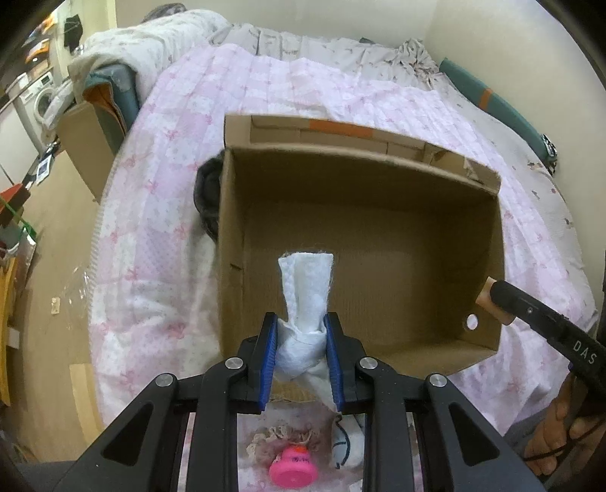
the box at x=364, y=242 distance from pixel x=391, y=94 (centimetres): 65.2
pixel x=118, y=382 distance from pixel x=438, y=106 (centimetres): 110.0
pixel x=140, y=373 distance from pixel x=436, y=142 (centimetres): 74.0
